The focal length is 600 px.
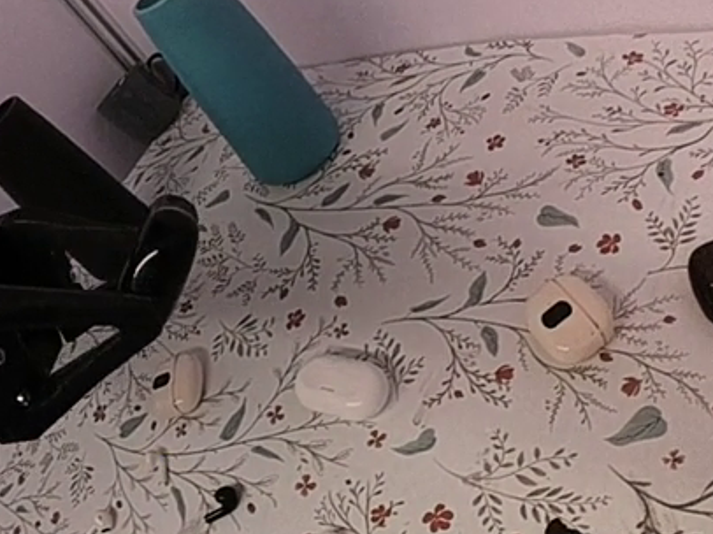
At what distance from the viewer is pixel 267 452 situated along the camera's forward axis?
39.2 cm

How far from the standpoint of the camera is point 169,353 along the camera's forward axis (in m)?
0.498

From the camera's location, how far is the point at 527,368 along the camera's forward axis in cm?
34.5

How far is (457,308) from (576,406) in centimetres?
10.9

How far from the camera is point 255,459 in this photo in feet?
1.290

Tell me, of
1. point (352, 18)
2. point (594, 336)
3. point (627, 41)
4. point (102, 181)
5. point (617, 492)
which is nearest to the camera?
point (617, 492)

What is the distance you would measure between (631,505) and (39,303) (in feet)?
0.944

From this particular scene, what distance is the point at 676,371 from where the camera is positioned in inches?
11.76

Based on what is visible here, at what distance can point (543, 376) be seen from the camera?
0.337 m

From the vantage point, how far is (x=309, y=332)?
441 millimetres

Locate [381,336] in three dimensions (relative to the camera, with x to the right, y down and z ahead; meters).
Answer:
(0.018, 0.047, 0.408)

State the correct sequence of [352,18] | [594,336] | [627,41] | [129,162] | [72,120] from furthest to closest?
[129,162], [72,120], [352,18], [627,41], [594,336]

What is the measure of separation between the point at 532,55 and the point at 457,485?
1.262 feet

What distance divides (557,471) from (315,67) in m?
0.537

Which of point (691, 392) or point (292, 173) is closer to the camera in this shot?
point (691, 392)

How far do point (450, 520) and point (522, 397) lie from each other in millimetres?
81

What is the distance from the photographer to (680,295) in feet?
1.061

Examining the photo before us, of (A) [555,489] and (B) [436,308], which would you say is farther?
(B) [436,308]

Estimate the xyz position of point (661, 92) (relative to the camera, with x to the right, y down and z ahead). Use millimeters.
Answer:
(242, -135, 418)

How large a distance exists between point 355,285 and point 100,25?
58.2 centimetres

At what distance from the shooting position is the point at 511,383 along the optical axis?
34.4 centimetres

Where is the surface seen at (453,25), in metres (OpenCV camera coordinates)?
(0.101, -0.239, 0.561)

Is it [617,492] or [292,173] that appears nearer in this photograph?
[617,492]
